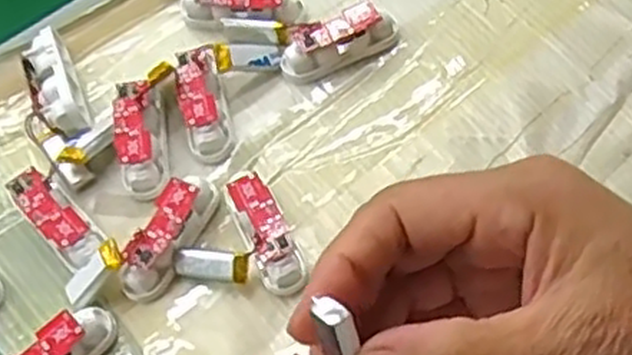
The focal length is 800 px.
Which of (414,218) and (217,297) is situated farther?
(217,297)

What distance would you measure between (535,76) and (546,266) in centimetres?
20.8

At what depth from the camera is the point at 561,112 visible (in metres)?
0.390

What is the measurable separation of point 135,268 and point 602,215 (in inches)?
8.51

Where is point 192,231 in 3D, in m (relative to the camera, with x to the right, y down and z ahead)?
(-0.056, 0.025, 0.373)

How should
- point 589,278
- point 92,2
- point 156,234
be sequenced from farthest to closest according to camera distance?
point 92,2
point 156,234
point 589,278

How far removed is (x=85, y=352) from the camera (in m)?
0.349

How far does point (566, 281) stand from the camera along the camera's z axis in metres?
0.206

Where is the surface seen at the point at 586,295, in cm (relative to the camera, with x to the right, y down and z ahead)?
(7.0, 3.1, 20.2)

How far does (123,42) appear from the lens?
1.417ft

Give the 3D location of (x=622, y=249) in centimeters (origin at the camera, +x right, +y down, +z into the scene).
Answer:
(8.1, 1.9, 20.5)

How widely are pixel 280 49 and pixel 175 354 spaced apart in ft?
0.530

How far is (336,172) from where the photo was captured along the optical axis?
0.386m

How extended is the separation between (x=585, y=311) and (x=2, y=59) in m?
0.333

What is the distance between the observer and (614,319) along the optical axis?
19.8cm

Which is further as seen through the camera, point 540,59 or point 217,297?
point 540,59

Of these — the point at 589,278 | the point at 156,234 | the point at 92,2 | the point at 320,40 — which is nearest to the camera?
the point at 589,278

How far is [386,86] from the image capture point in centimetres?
40.7

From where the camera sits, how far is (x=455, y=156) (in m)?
0.383

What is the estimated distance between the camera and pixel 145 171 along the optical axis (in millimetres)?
381

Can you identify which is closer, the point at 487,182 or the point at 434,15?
the point at 487,182

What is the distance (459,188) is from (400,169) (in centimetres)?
16.6

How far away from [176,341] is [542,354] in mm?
197
